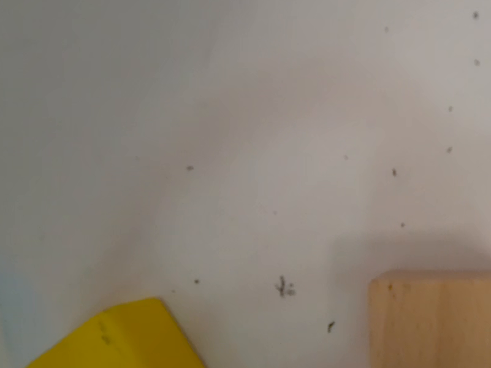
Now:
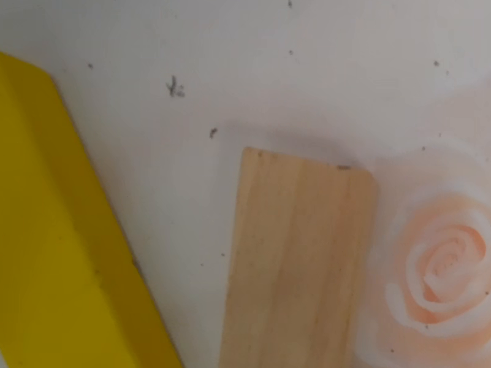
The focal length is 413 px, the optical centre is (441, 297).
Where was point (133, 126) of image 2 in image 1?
[247, 334]
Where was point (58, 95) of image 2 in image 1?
[170, 320]
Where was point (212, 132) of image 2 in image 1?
[329, 326]
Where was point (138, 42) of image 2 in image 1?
[240, 247]
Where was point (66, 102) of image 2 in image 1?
[177, 322]
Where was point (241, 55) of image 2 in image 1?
[350, 239]
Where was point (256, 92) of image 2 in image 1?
[371, 275]
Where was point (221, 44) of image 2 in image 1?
[327, 231]
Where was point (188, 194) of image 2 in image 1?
out of view
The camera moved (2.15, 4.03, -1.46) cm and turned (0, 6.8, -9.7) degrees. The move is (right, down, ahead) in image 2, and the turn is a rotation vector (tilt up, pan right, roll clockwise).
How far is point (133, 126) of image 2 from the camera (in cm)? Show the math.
In image 1: (247, 334)
Lens distortion: small, but non-square pixels can throw off triangulation
Depth ≈ 10.6 cm
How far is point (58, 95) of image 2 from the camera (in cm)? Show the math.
In image 1: (170, 320)
Lens distortion: small, but non-square pixels can throw off triangulation
Depth ≈ 10.2 cm
